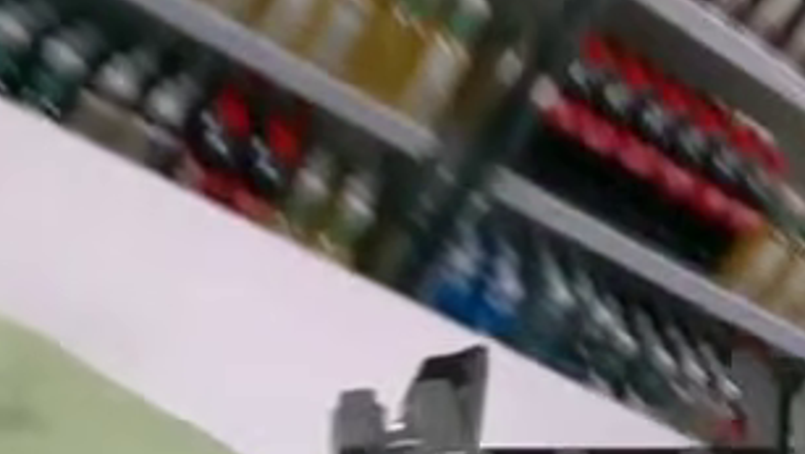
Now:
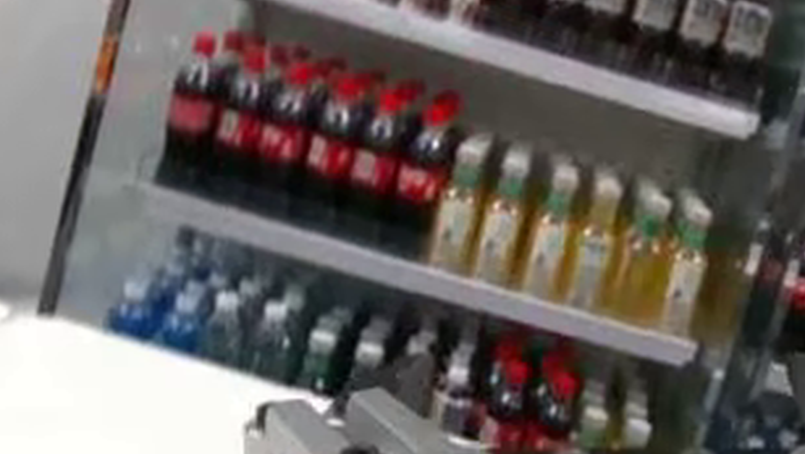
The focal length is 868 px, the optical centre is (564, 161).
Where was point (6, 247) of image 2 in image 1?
out of view
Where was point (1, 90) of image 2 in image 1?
out of view
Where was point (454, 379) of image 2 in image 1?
[165, 114]
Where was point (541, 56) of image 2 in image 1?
out of view
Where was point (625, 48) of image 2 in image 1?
out of view
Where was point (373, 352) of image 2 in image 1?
[73, 63]
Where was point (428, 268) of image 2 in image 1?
out of view
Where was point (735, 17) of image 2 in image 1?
out of view
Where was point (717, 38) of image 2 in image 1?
out of view
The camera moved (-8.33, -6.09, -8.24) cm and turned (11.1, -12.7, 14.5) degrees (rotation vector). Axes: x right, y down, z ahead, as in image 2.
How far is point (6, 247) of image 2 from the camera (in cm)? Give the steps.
Match in image 1: out of view, so can't triangulate
Depth by eye: about 195.4 cm
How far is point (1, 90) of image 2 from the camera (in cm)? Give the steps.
Match in image 1: out of view, so can't triangulate
Depth by eye: about 192.2 cm
